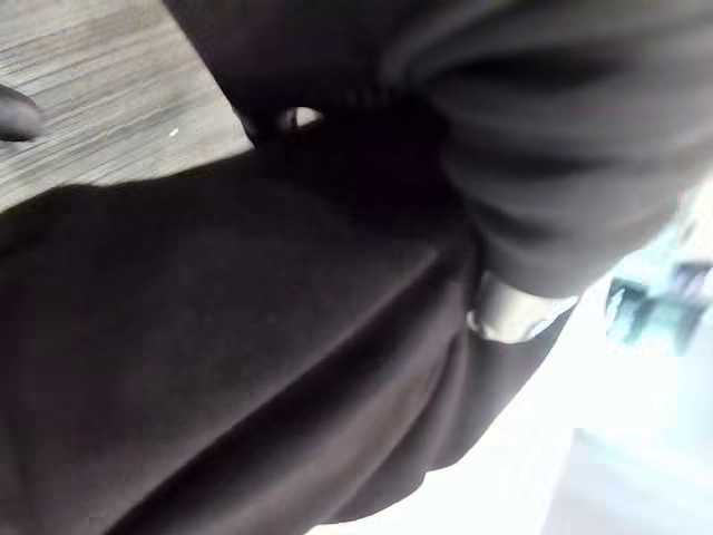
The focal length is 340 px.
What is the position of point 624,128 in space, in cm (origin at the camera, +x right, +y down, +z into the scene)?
(3.5, -2.0, 4.6)

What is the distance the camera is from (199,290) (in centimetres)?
7.1

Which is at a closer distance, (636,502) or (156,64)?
(636,502)

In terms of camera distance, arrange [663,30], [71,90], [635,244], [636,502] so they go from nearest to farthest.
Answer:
[663,30]
[635,244]
[636,502]
[71,90]

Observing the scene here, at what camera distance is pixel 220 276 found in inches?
2.84

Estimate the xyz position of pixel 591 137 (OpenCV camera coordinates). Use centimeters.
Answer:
(3.1, -2.0, 4.7)

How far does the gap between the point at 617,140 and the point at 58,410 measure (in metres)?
0.10

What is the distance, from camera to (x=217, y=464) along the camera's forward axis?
0.211 ft

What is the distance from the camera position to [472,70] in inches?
2.00

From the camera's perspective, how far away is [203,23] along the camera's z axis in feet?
0.26

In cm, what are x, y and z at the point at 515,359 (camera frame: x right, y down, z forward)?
(4.2, 2.3, 9.5)

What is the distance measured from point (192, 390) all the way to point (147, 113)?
2.057 ft

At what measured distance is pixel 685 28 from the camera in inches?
1.47

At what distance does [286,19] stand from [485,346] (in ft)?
0.30

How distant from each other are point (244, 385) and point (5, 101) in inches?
24.16

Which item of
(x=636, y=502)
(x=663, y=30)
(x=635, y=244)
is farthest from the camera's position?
(x=636, y=502)

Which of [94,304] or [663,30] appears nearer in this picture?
[663,30]

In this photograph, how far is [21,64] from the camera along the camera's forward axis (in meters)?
0.43

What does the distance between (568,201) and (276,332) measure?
0.196 feet

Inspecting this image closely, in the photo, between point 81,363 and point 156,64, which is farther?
point 156,64

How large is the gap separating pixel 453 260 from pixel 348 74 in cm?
4.9

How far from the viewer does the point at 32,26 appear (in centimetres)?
43.0

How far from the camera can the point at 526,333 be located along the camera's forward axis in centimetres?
8.9
